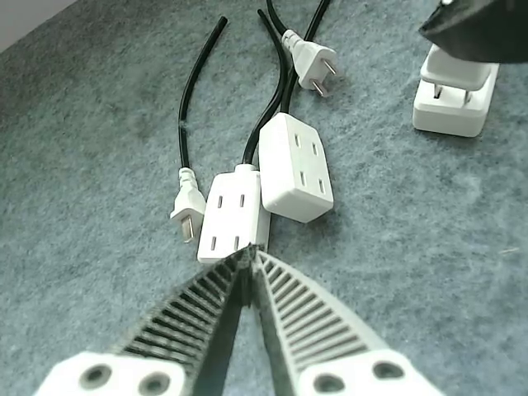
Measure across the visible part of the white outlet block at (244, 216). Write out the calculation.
Physical span ≈ 3.3 cm
Edges: (205, 210), (269, 220)
Span in the image = √((269 - 205)² + (220 - 210)²) = 65 px
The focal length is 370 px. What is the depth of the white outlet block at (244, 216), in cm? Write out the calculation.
Depth = focal length × physical span / span in the image = 370 × 3.3 / 65 = 18.8 cm
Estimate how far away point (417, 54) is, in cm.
19.7
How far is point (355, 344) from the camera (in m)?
0.081
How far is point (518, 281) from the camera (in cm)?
14.1
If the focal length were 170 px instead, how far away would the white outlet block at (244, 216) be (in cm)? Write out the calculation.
Depth = focal length × physical span / span in the image = 170 × 3.3 / 65 = 8.6 cm
